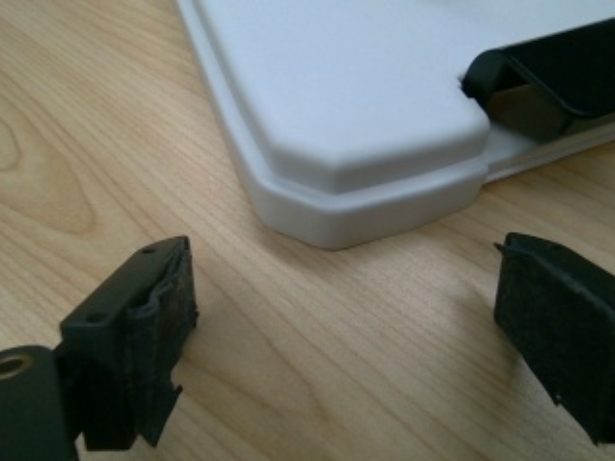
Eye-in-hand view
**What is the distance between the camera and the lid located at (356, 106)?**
4.1 inches

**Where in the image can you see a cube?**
cube not found

